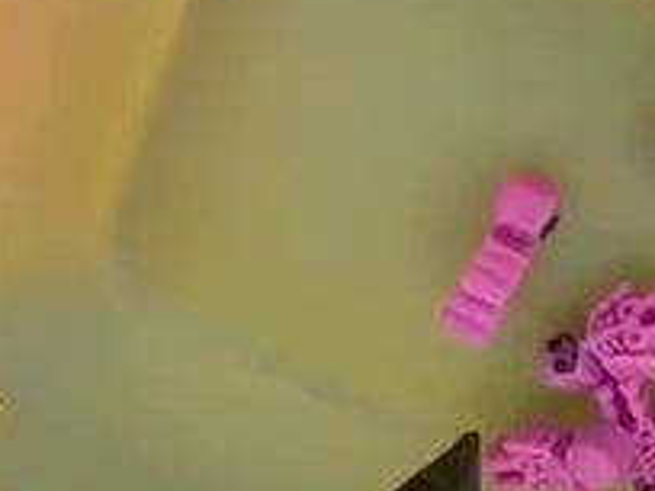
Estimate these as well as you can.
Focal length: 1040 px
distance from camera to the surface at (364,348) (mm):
232
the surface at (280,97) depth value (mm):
218
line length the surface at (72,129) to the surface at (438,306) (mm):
80
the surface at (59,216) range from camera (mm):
219
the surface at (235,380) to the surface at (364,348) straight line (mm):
29
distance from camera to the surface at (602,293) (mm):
212
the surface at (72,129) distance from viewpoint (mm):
204
